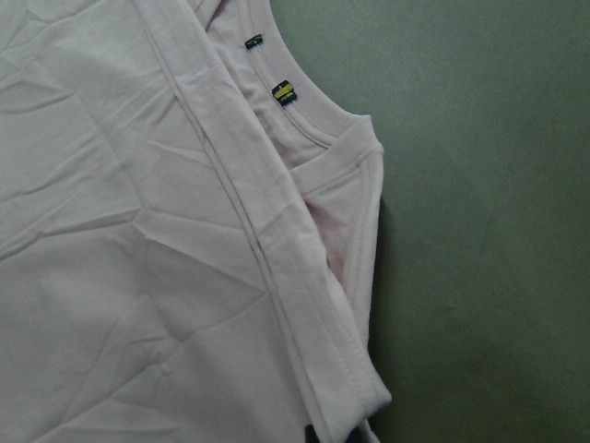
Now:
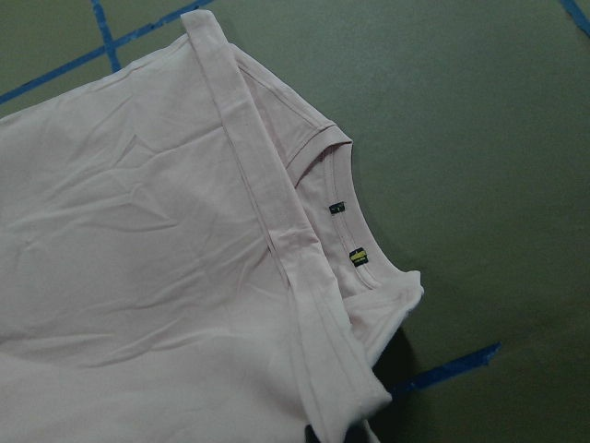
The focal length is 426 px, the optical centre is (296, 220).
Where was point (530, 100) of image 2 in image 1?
out of view
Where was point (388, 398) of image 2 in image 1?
moved
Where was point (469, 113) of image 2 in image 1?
out of view
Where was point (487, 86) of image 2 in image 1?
out of view
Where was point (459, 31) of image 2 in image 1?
out of view
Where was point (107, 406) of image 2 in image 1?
out of view
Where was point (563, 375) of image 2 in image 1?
out of view
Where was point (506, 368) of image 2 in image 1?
out of view
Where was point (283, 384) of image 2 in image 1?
out of view
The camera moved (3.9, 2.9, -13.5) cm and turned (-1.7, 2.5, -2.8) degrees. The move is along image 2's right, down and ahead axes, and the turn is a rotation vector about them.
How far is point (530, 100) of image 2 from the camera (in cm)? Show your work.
Same point in image 1: out of view, so can't triangulate
Depth by eye ≈ 34.6 cm
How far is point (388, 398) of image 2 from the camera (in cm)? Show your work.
Same point in image 1: it moved, so can't triangulate
Depth by eye ≈ 22.8 cm
